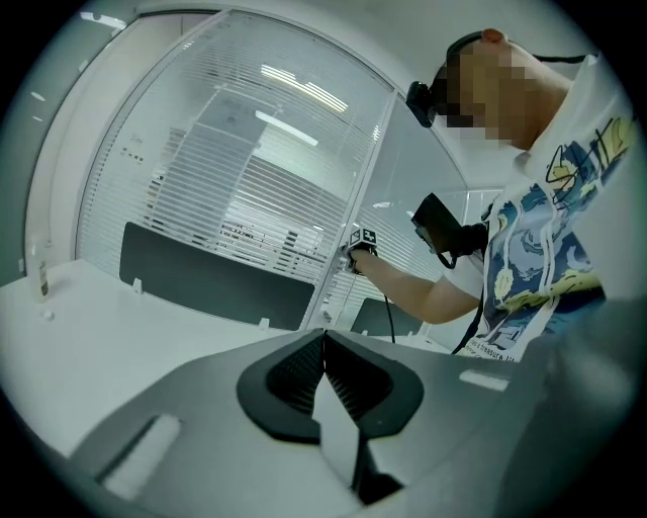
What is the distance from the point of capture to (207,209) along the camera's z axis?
445mm

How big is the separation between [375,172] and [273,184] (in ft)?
1.688

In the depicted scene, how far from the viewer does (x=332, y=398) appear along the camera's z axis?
35.6cm

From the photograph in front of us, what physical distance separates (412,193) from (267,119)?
34.15 inches

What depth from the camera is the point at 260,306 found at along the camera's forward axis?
0.552 metres

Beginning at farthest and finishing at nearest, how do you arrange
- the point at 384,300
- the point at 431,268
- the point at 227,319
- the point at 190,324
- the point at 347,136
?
the point at 431,268
the point at 384,300
the point at 347,136
the point at 227,319
the point at 190,324

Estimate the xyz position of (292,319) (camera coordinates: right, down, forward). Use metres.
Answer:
(-0.130, 0.267, 0.615)

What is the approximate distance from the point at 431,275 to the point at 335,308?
83.8 centimetres

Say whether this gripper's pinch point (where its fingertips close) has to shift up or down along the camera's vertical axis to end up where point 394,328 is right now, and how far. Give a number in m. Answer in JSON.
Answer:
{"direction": "down", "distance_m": 0.423}

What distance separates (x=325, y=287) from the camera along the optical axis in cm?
67.2

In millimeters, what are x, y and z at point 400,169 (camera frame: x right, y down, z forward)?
(452, -508, 764)

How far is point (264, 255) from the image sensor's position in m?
0.553

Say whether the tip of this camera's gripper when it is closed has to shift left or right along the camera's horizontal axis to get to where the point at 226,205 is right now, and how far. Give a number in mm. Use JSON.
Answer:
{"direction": "left", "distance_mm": 347}

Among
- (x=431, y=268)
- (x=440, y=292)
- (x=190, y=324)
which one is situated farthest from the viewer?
(x=431, y=268)

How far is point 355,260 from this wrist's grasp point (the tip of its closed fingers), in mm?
417

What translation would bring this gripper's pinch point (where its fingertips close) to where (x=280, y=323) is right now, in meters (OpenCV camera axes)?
(-0.187, 0.226, 0.486)

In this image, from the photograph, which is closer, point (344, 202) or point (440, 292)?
point (440, 292)

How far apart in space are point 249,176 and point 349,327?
834 millimetres

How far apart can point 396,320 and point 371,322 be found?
0.228 meters

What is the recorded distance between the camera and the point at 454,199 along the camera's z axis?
1.038m

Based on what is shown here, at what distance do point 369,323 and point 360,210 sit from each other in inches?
23.96

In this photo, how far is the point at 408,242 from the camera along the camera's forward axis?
2.839ft

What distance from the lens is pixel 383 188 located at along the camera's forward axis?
0.736m

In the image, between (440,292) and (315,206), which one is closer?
(440,292)

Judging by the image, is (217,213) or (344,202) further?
(344,202)

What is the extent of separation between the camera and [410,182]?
0.808m

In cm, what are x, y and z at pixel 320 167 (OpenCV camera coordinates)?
(-1.0, -37.7, 59.2)
